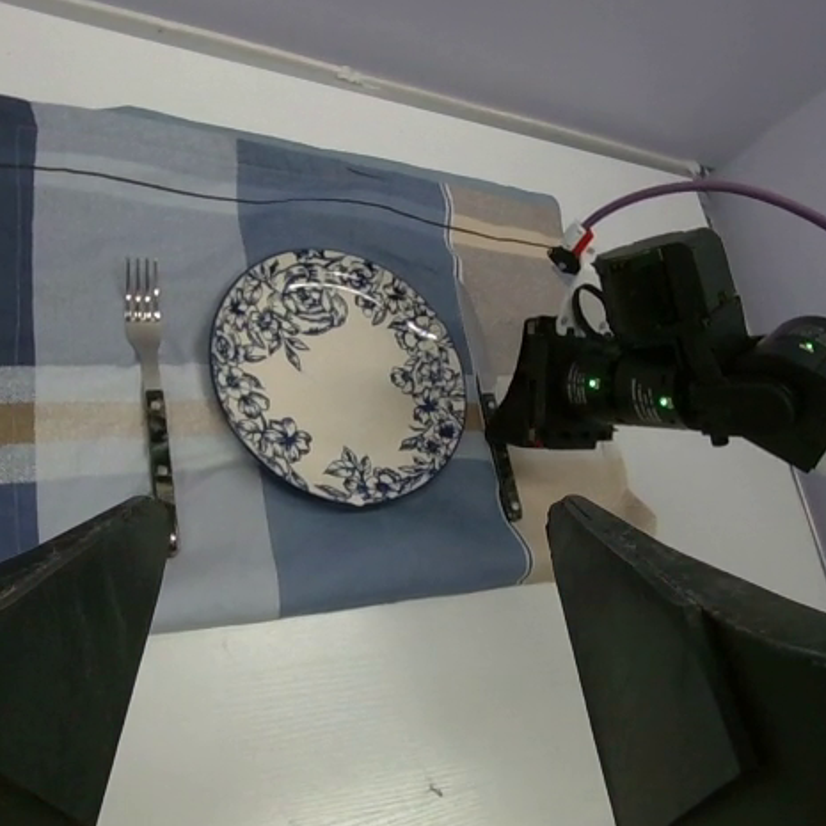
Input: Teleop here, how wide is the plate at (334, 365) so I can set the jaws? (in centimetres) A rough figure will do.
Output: 21 cm
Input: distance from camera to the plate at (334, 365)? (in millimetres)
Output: 553 mm
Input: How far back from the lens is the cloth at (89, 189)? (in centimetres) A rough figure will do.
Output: 51 cm
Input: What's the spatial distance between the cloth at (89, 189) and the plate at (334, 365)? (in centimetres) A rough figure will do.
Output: 22 cm
